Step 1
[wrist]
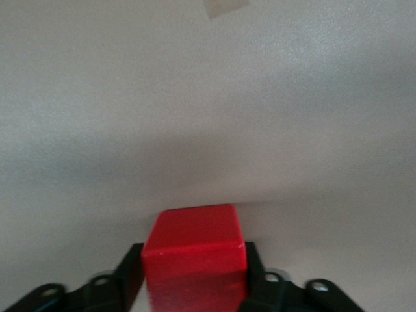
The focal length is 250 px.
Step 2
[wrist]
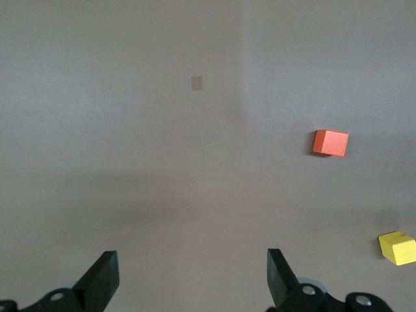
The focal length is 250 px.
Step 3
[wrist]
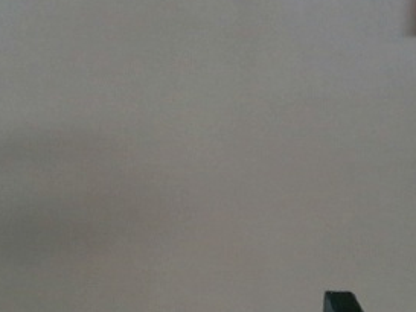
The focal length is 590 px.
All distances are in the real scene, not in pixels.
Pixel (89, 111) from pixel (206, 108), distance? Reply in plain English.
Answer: Close to 0.115 meters.
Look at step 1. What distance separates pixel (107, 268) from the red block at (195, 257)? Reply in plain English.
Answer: Close to 0.081 meters.
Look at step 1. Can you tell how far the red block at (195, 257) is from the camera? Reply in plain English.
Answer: The depth is 0.119 meters.
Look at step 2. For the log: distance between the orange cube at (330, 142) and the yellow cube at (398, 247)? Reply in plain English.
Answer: ~0.270 meters
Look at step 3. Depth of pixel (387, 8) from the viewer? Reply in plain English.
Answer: It's 0.556 meters away.
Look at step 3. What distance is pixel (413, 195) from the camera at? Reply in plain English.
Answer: About 0.600 meters from the camera.
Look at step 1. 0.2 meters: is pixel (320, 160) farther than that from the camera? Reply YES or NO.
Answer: NO
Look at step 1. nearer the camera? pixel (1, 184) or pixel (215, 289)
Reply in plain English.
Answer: Pretty sure it's pixel (215, 289).
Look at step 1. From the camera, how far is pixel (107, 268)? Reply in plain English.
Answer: Around 0.165 meters.
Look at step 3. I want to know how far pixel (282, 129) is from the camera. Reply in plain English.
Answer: About 0.583 meters from the camera.
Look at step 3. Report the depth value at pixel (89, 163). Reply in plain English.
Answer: Its depth is about 0.590 meters.
